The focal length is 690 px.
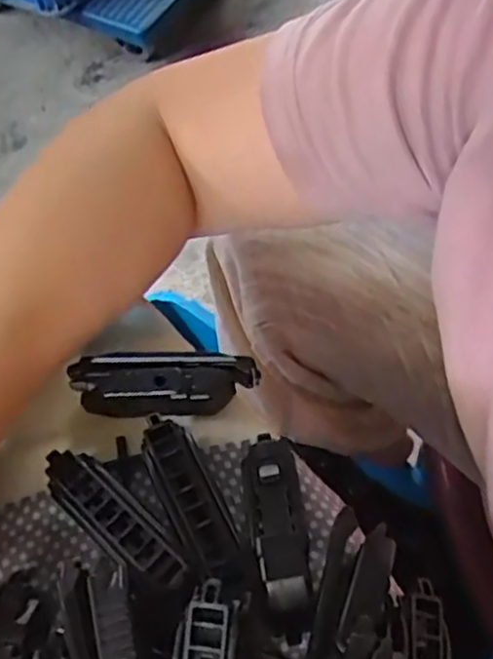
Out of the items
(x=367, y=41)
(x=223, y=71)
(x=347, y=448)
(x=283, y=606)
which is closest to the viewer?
(x=283, y=606)

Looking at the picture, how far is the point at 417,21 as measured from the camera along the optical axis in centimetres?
25.5

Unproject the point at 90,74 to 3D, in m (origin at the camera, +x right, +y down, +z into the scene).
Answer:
(-0.366, -0.599, 1.680)

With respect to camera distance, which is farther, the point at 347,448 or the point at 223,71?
the point at 347,448

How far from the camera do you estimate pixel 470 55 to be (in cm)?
24.3

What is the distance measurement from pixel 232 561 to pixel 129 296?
0.430 feet

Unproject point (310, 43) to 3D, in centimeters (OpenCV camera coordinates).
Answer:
(2.7, -11.9, 29.1)

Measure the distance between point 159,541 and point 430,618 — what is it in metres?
0.10

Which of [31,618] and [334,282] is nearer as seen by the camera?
[31,618]

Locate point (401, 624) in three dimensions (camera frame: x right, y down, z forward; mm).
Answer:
(54, 103, 230)

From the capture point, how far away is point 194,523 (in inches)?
9.97

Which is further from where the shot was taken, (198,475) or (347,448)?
(347,448)

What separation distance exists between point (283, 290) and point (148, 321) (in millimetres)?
130

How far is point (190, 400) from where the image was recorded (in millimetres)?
287

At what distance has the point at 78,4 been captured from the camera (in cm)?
156.4

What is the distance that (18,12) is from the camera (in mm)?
1693

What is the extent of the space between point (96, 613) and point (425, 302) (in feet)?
0.97

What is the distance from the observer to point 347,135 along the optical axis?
286 millimetres

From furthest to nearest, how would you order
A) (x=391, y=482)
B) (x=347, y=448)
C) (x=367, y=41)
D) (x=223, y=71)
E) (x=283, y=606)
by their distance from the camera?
1. (x=391, y=482)
2. (x=347, y=448)
3. (x=223, y=71)
4. (x=367, y=41)
5. (x=283, y=606)

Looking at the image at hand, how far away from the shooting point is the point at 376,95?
0.899ft

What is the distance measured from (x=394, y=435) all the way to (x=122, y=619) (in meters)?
0.49

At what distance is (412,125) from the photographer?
275mm

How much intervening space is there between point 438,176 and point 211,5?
163.4 cm
